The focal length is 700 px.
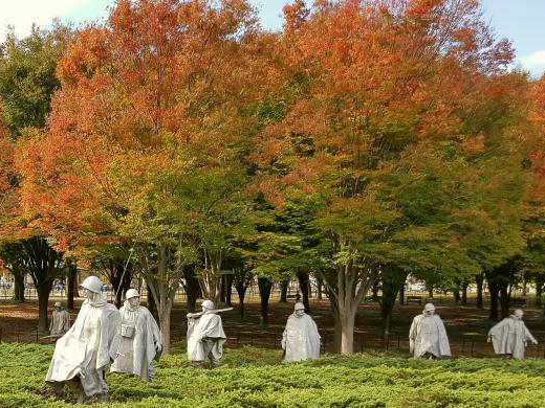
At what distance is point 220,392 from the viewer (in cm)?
979

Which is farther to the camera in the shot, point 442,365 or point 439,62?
point 439,62

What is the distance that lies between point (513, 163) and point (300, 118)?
19.8 ft

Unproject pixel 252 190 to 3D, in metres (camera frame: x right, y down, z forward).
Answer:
(-0.50, -0.32, 17.32)

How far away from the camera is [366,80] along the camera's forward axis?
16.9 metres

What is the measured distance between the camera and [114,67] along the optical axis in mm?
17810

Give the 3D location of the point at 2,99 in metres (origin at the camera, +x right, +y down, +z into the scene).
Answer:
(-10.57, -4.09, 27.25)

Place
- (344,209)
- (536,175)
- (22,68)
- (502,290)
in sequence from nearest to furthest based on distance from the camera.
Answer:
(344,209) < (536,175) < (22,68) < (502,290)

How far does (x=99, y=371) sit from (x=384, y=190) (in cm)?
1007

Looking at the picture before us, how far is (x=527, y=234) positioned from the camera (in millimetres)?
20482

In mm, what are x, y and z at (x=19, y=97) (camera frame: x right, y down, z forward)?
(-9867, -4149, 27130)

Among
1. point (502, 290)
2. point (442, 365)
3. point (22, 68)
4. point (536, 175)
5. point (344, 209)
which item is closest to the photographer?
point (442, 365)

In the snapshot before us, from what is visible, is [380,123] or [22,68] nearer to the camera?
[380,123]

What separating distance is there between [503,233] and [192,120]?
845 cm

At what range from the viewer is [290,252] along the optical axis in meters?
20.0

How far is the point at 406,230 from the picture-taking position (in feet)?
57.4

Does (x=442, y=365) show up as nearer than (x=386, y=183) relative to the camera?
Yes

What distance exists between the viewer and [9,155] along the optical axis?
22.2 m

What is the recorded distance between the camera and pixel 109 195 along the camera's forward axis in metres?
16.5

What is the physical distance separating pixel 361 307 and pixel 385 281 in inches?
1028

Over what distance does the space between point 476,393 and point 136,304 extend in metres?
5.86

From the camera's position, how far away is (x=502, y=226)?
1815 centimetres

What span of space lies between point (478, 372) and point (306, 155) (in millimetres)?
8566
